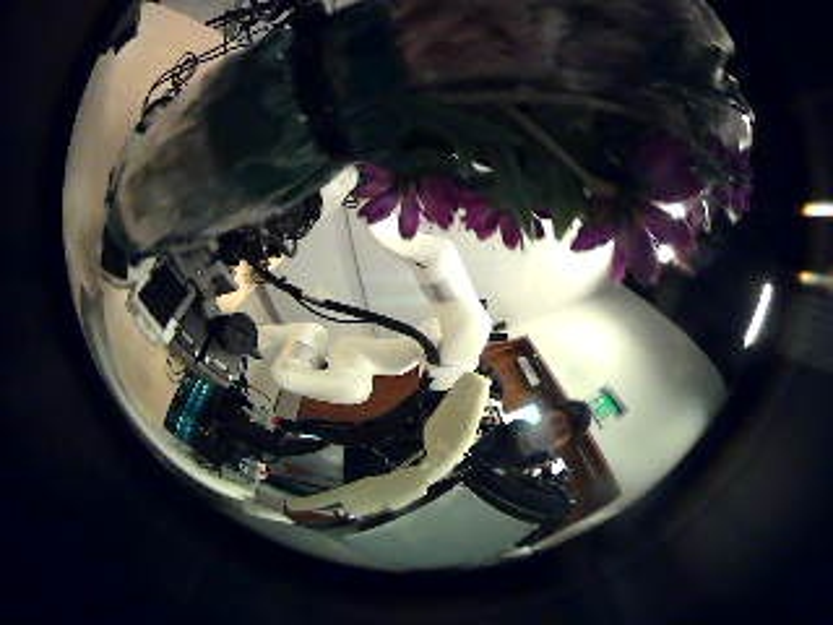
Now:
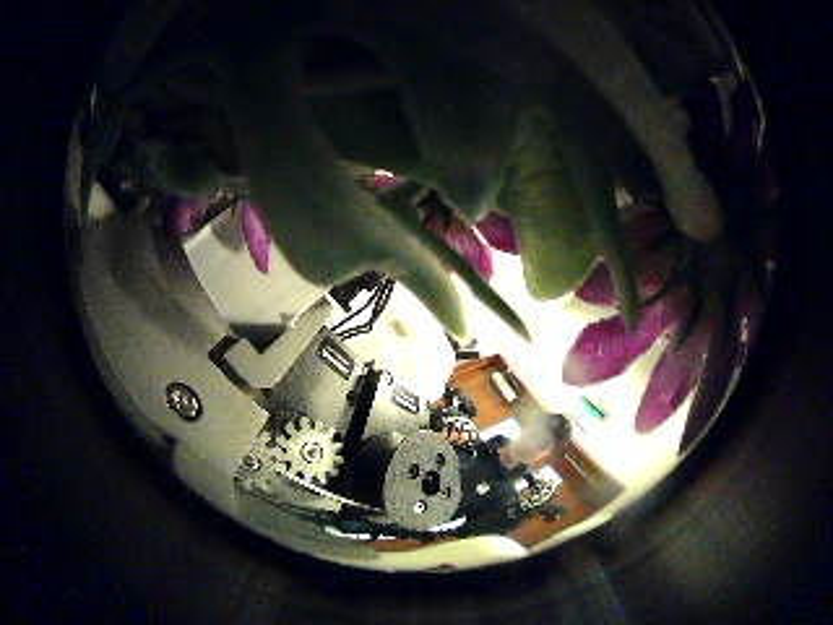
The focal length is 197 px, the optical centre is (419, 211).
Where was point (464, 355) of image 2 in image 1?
[495, 336]
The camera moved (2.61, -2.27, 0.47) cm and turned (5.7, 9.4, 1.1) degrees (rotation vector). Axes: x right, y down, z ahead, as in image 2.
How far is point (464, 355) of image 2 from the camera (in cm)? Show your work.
Same point in image 1: (495, 336)
Lens distortion: too large to triangulate
Depth by eye ≈ 134.5 cm
